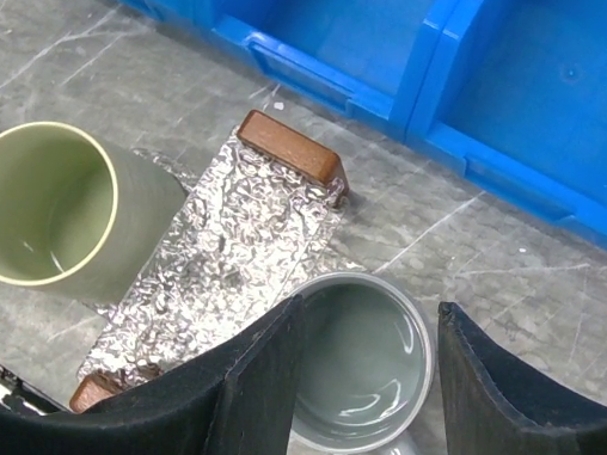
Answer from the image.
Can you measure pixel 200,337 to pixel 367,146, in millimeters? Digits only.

173

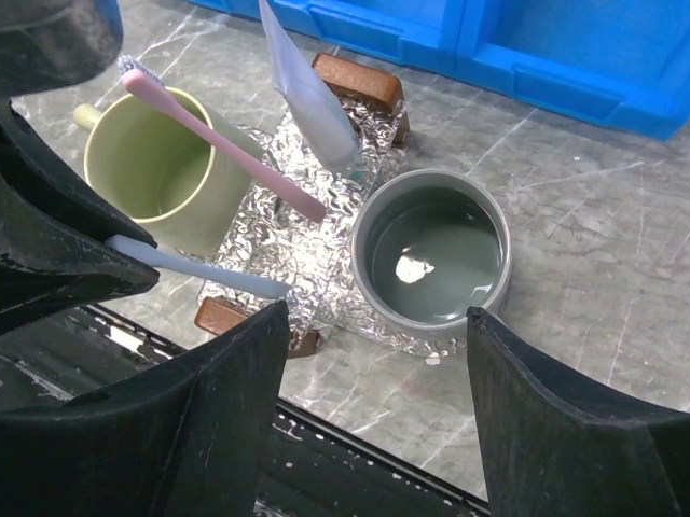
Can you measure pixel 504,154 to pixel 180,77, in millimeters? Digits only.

283

